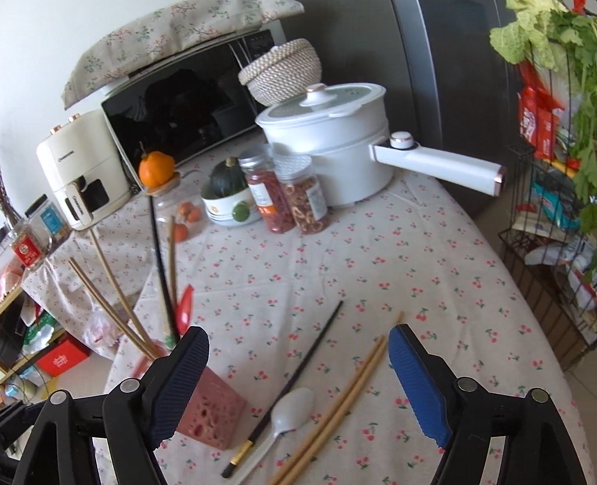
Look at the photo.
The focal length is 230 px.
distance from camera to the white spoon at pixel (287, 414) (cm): 23.8
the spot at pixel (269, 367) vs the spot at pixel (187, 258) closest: spot at pixel (269, 367)
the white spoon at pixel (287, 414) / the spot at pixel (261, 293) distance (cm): 19.0
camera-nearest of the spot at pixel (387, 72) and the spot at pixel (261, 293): spot at pixel (261, 293)
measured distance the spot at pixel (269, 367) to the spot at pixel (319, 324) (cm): 7.9
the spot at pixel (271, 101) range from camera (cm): 50.7
